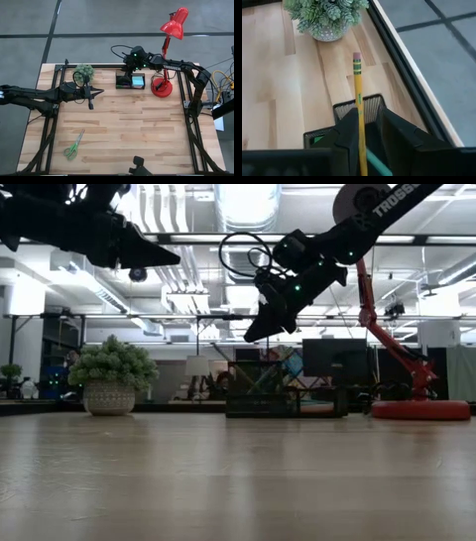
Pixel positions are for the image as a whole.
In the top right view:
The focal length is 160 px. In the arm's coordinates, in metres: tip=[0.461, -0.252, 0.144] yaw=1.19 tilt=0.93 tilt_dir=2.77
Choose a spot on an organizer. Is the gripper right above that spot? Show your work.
Organizer: pixel (368, 108)
Spot straight below the gripper: (366, 153)
Gap right in the image ≈ 0.001 m
Gap up in the image ≈ 0.035 m
Image right, in the arm's axes = (cos(yaw), sin(yaw)) = (cos(1.19), sin(1.19)) = (0.372, 0.928)
Image up, in the arm's axes = (-sin(yaw), cos(yaw)) = (-0.928, 0.372)
Move = gap right · image right + gap up · image up = 0.001 · (0.372, 0.928) + 0.035 · (-0.928, 0.372) = (-0.032, 0.014) m
New position = tip + move = (0.461, -0.252) + (-0.032, 0.014) = (0.429, -0.238) m
Distance to move = √((-0.032)² + 0.014²) = 0.035 m
Lined up (within 0.02 m)? 0.035 ≥ 0.02, so no
